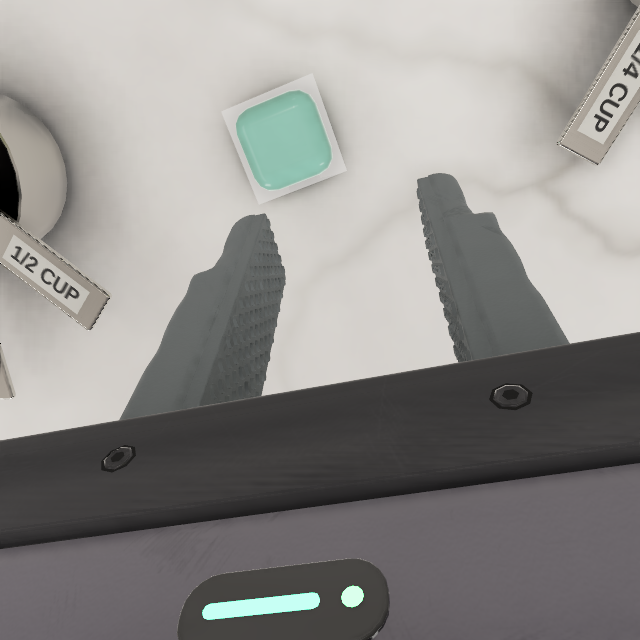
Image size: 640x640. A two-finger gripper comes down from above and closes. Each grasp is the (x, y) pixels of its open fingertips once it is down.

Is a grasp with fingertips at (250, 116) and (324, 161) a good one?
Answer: No

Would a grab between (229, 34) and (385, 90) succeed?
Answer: No

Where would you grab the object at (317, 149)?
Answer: [[220, 168], [354, 113]]

